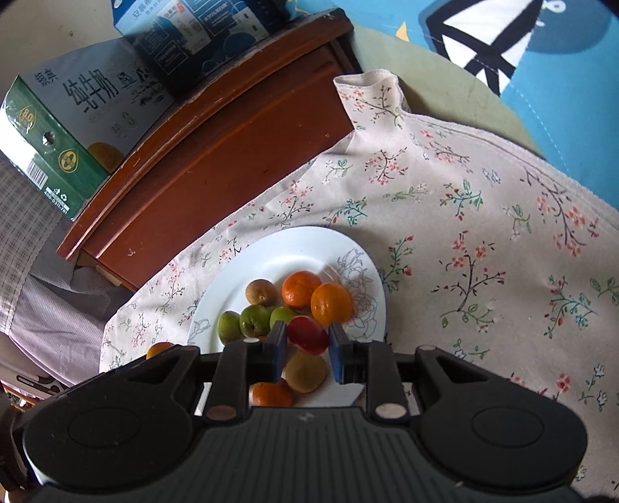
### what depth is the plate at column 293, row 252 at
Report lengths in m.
0.277 m

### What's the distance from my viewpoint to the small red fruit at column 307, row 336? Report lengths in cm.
13.3 cm

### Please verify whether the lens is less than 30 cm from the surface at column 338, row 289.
Yes

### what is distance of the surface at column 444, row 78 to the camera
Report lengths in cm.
14.7 cm

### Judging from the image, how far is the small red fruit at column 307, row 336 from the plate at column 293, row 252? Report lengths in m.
0.151 m

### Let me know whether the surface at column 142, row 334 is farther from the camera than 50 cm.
No

